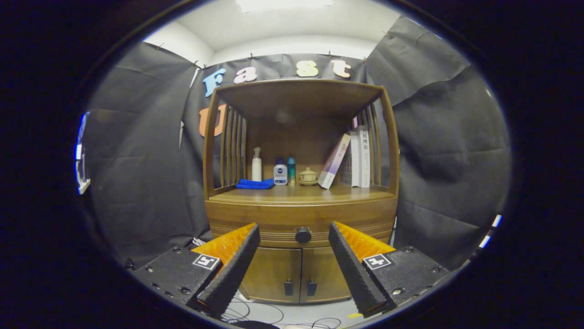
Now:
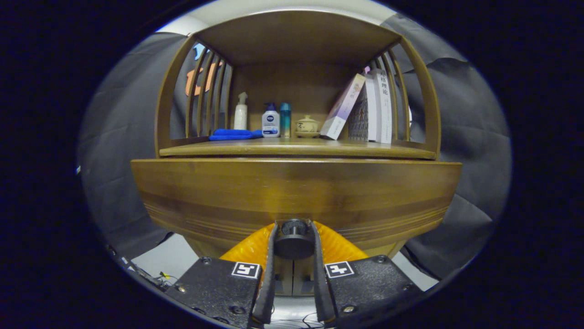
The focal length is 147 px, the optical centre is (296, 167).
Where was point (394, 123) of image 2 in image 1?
[372, 170]
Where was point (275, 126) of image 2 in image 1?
[284, 177]
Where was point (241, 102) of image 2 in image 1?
[256, 155]
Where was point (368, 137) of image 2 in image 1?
[352, 184]
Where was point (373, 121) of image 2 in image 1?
[356, 172]
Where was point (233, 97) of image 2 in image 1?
[249, 148]
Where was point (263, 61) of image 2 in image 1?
[271, 117]
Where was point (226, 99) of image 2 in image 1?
[243, 150]
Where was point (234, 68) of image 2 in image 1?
[248, 120]
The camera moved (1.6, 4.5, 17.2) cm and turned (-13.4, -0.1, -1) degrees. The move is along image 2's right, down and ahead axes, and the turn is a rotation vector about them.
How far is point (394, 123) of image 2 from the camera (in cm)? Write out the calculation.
In image 1: (372, 170)
Lens distortion: too large to triangulate
Estimated depth ≈ 31.6 cm
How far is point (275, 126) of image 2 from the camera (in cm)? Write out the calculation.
In image 1: (284, 177)
Lens distortion: too large to triangulate
Estimated depth ≈ 44.8 cm
